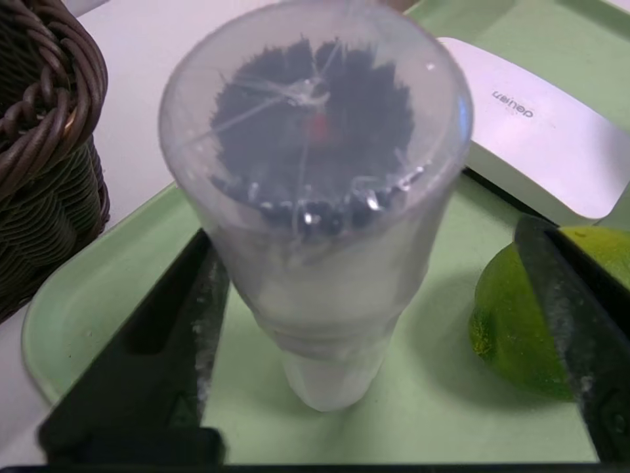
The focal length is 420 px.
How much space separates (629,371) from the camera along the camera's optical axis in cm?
6.9

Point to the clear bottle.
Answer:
(318,198)

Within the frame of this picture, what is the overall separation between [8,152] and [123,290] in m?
0.10

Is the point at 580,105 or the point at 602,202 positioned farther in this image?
the point at 580,105

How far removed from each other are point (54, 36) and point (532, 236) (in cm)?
15.3

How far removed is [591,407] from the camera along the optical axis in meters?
0.08

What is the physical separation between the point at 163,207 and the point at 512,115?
0.582 feet

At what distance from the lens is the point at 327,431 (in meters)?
0.17

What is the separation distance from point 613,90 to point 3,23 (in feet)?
1.01

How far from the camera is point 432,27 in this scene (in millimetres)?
277

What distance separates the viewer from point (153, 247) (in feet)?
0.69

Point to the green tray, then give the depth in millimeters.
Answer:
(95, 276), 203 millimeters

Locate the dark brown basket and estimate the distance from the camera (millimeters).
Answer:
[2, 165], 116 millimeters

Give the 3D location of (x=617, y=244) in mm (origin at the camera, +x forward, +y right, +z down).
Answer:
(136, 103, 3)

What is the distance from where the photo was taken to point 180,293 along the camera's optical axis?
89 millimetres

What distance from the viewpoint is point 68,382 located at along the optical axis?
7.14 inches

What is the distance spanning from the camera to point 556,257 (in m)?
0.10

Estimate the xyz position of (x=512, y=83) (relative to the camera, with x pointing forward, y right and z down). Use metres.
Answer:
(0.211, 0.102, -0.079)

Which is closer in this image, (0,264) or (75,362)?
(0,264)

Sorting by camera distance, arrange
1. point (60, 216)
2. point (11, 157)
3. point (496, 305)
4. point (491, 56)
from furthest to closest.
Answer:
point (491, 56)
point (60, 216)
point (496, 305)
point (11, 157)
